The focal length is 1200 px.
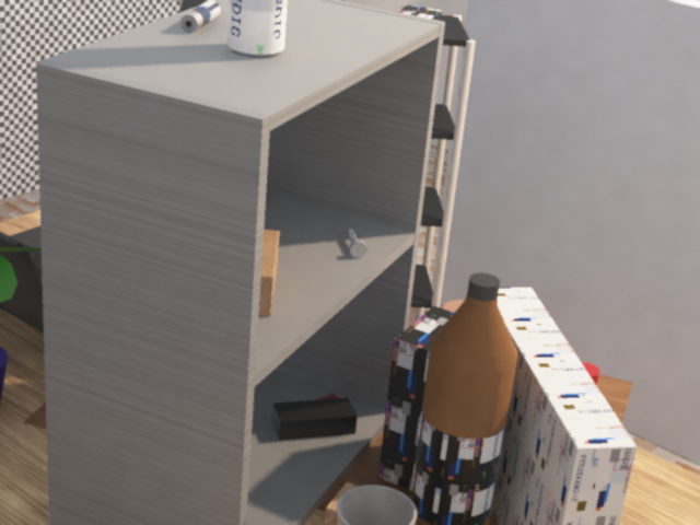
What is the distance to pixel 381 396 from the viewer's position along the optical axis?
149.5 cm

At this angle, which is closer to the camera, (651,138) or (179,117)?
(179,117)

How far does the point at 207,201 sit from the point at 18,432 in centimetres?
54.0

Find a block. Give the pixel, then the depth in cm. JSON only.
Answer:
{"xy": [314, 418], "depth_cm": 142.1}

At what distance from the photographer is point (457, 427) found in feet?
3.93

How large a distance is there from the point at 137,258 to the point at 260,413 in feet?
1.46

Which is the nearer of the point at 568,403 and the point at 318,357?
the point at 568,403

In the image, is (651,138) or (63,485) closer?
(63,485)

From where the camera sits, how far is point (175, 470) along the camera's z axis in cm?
114.8

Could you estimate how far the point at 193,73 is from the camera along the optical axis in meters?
1.05

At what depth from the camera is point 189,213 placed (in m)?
1.03

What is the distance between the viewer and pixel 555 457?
3.817ft

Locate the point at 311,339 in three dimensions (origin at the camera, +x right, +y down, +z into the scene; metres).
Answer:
(-0.049, 0.097, 1.510)

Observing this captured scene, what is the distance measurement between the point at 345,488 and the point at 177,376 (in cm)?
30.3

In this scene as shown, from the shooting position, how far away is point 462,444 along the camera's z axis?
3.959 feet

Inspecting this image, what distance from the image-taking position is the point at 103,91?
1020 mm

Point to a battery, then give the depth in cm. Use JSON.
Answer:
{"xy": [199, 16], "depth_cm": 117.0}

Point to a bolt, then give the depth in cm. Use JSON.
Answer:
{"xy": [357, 245], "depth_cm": 130.9}

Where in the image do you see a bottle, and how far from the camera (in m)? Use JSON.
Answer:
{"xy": [464, 411], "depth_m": 1.190}

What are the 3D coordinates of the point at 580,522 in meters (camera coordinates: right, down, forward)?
(0.220, 0.248, 1.148)

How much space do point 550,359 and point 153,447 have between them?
0.42 meters
